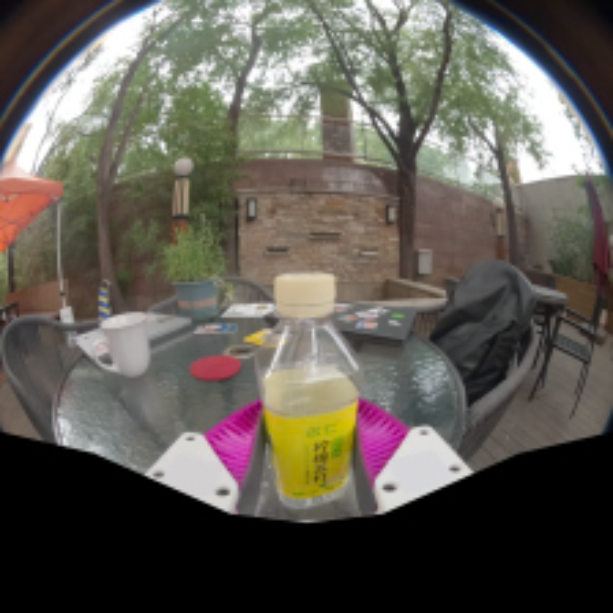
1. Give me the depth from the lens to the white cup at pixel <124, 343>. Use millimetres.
The camera is 279 mm from the white cup at pixel <124, 343>.
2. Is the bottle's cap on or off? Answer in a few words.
The cap is on.
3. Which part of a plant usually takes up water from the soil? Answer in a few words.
The roots
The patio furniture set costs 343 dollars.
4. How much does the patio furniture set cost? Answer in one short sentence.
The patio furniture set costs 343 dollars.
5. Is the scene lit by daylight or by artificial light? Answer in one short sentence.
The scene is lit by daylight.
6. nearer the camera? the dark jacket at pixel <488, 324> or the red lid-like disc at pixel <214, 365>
I'd say the red lid-like disc.
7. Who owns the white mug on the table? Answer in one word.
Unknown
